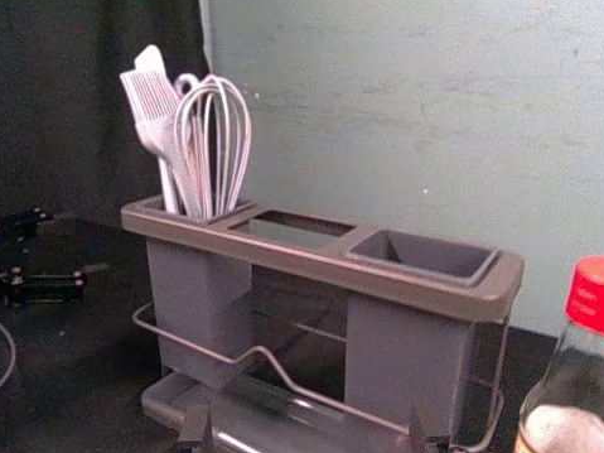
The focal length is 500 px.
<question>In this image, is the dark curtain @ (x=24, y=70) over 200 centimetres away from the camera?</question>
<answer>nope</answer>
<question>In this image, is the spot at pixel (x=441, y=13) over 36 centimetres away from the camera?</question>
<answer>yep</answer>
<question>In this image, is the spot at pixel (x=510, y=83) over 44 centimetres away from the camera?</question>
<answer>yep</answer>
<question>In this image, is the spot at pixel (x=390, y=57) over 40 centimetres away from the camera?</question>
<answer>yep</answer>
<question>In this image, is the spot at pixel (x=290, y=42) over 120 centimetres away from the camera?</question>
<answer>nope</answer>
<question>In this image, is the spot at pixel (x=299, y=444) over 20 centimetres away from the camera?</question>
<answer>yep</answer>
